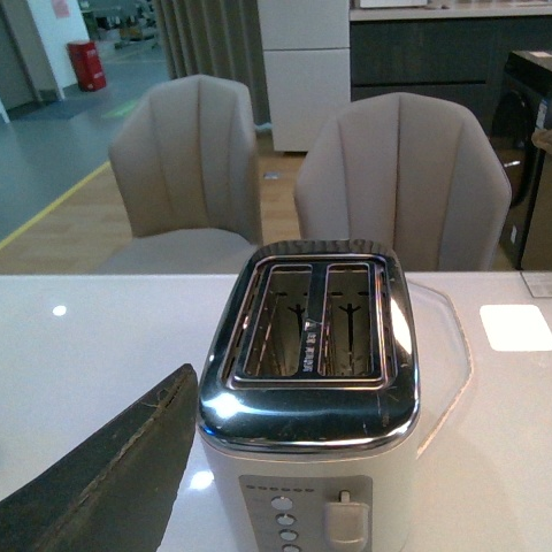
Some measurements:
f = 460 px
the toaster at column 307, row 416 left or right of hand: Left.
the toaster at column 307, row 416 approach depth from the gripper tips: 12 centimetres.
